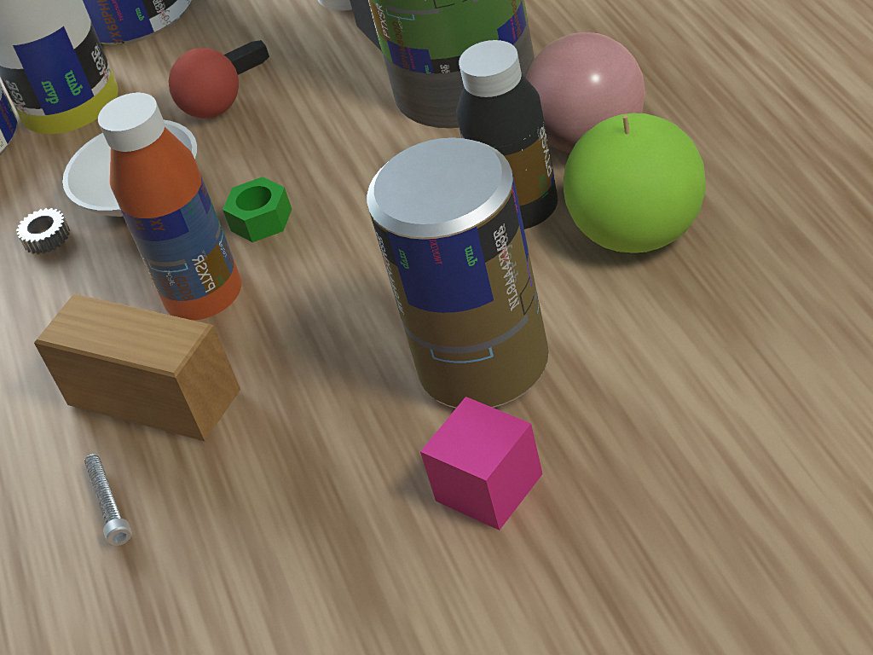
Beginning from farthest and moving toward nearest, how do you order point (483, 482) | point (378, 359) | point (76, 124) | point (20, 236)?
point (76, 124), point (20, 236), point (378, 359), point (483, 482)

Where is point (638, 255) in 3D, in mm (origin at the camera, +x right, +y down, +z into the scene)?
(105, -37, 807)

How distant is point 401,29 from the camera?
869 mm

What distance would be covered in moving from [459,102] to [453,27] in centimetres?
7.7

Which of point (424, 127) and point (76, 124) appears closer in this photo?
point (424, 127)

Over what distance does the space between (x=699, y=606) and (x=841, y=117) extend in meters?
0.326

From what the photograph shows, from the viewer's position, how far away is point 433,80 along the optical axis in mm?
888

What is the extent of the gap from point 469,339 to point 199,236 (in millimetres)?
173

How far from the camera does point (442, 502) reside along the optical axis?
71.6cm

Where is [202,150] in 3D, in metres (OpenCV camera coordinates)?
(-0.142, -0.107, 0.943)

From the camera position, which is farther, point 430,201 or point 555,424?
point 555,424

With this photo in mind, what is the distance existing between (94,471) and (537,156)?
0.277 m

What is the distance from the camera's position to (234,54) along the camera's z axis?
98.7cm

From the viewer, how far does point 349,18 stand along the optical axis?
3.323 feet

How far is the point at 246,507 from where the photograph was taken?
2.422 feet

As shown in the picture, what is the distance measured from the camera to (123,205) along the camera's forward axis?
0.788m

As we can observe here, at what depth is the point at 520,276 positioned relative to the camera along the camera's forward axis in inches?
27.88
